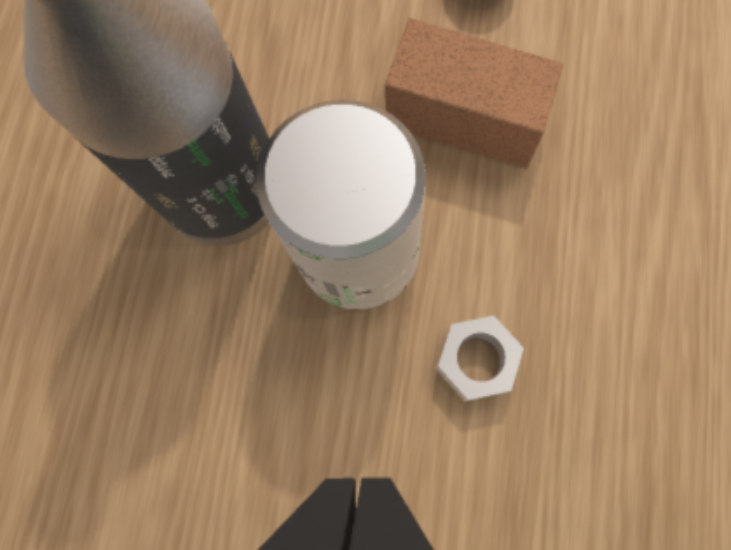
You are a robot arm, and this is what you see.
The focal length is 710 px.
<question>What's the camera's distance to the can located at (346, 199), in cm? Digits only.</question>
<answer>27</answer>
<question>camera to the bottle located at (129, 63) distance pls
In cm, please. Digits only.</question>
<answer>23</answer>
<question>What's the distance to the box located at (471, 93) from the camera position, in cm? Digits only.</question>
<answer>35</answer>
